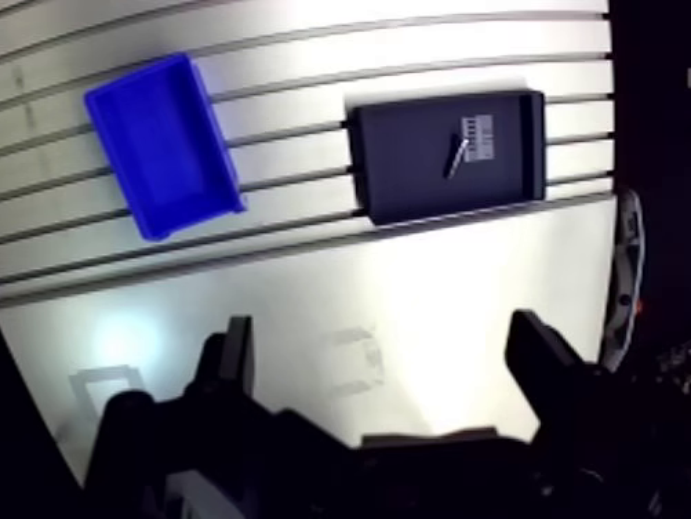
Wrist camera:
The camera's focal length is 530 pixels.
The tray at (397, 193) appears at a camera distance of 57.3 centimetres.
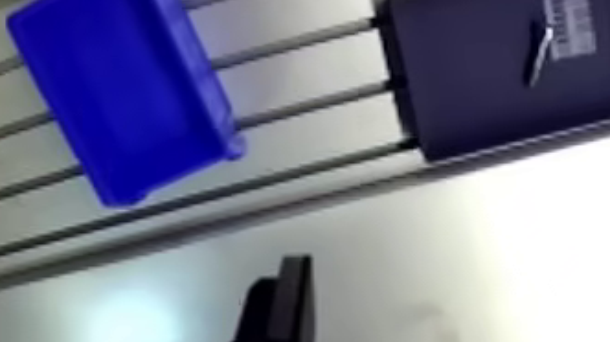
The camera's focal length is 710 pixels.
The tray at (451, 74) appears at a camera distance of 51.8 centimetres.
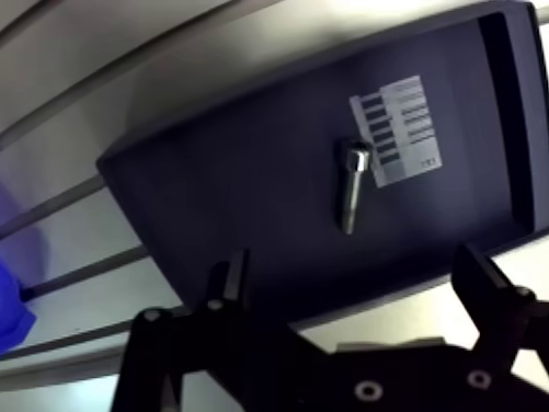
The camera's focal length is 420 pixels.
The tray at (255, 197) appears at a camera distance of 21.5 centimetres.
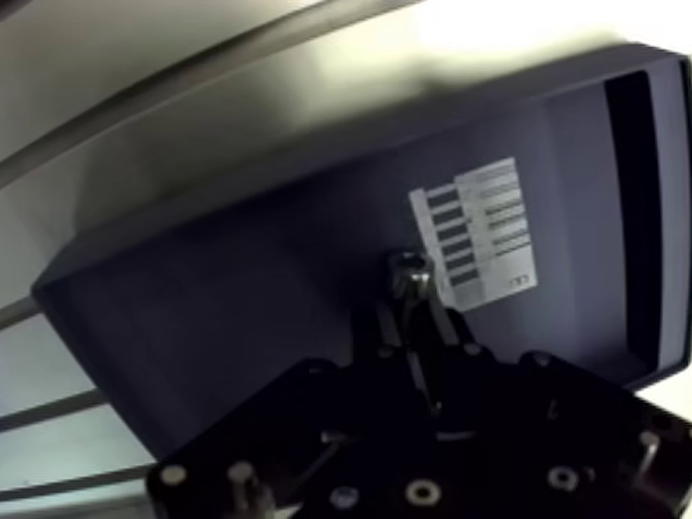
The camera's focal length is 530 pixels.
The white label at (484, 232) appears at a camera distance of 17.1 centimetres.
